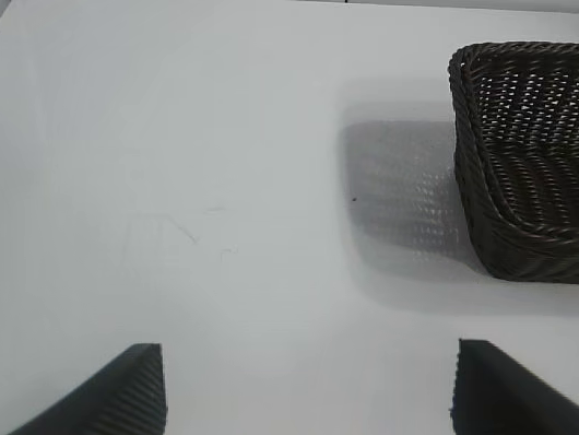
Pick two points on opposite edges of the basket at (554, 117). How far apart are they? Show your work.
Real span ~ 18.6 cm
Opposite edges: (553, 44), (553, 281)
Span in pixels = 281 - 44 = 237 px
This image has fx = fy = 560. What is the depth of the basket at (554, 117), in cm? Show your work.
Distance = focal length * real span / span in pixels = 560 * 18.6 / 237 = 43.9 cm
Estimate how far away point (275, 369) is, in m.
0.374
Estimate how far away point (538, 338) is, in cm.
40.1
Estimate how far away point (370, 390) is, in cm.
36.9
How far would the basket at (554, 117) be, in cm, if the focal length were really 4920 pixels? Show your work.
Distance = focal length * real span / span in pixels = 4920 * 18.6 / 237 = 386.1 cm
